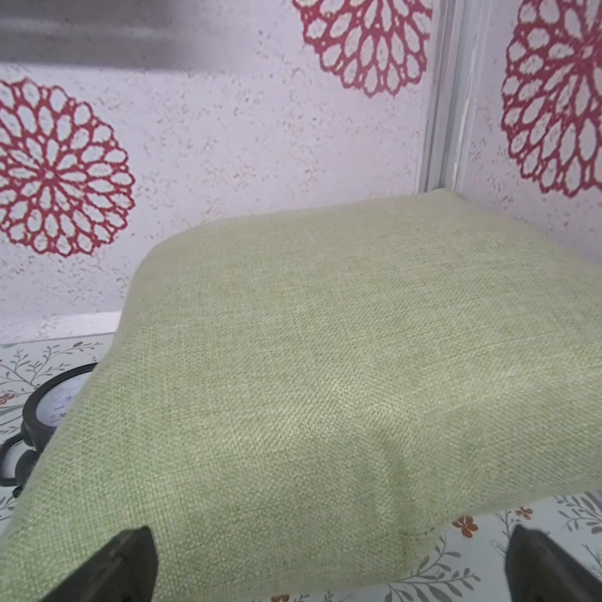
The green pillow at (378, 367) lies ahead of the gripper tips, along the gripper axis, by 10.8cm.
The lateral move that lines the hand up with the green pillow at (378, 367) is 2.4cm right.
